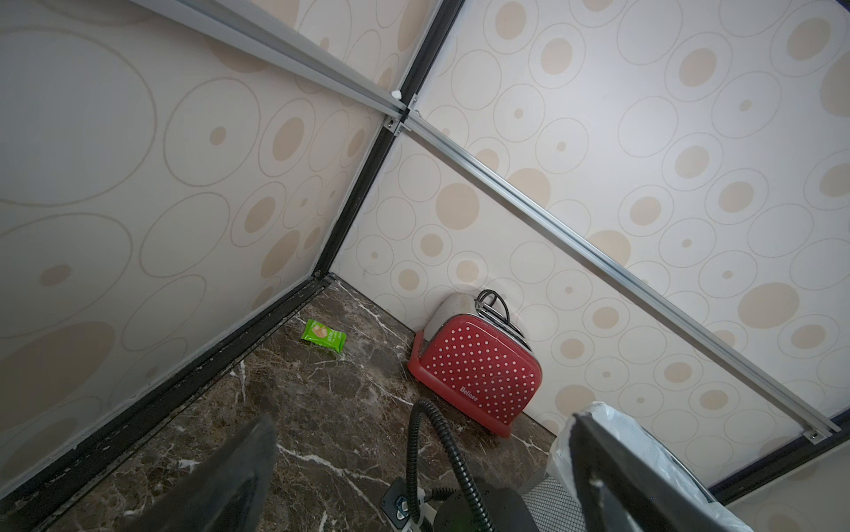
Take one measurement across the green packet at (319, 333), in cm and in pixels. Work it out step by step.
Real size ≈ 8.1 cm
Opposite edges: (305, 328), (344, 343)
Apparent size = sqrt((344 - 305)^2 + (343 - 328)^2) = 42 px
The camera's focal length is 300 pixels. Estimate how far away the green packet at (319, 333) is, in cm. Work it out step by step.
Depth = focal length * real size / apparent size = 300 * 8.1 / 42 = 57.9 cm
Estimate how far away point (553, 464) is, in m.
0.35
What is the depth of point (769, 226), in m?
0.61
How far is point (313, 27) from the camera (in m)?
0.31
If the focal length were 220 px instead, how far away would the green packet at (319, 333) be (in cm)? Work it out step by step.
Depth = focal length * real size / apparent size = 220 * 8.1 / 42 = 42.4 cm
